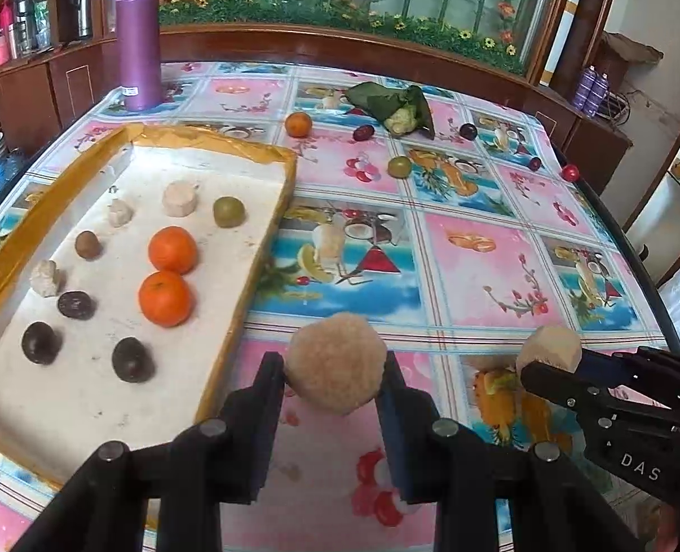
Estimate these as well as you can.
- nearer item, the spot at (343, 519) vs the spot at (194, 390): the spot at (343, 519)
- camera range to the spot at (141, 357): 16.7 cm
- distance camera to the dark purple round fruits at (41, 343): 15.3 cm
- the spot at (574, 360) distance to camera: 16.5 cm
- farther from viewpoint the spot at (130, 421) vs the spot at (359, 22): the spot at (359, 22)
